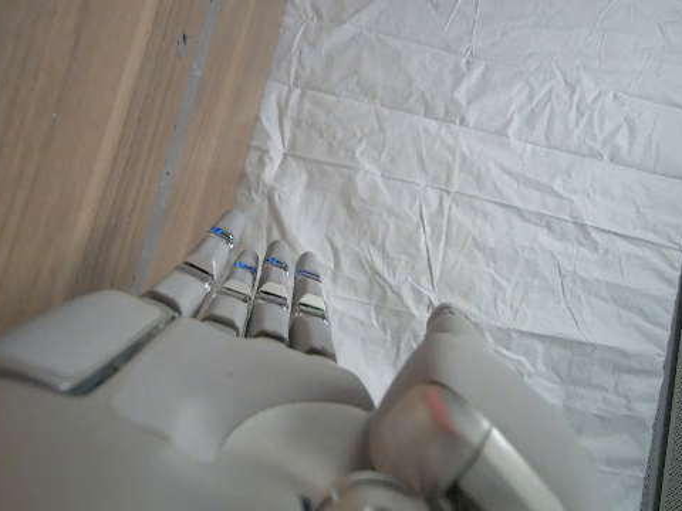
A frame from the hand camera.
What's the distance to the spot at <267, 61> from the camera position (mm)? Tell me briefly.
Roughly 504 mm from the viewpoint.
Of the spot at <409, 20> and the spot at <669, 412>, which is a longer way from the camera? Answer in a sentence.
It's the spot at <669, 412>.
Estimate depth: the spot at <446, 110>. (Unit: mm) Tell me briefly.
582 mm from the camera.
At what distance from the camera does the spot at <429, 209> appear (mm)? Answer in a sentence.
It's 562 mm away.
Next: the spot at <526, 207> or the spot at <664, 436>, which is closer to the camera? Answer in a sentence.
That's the spot at <526, 207>.
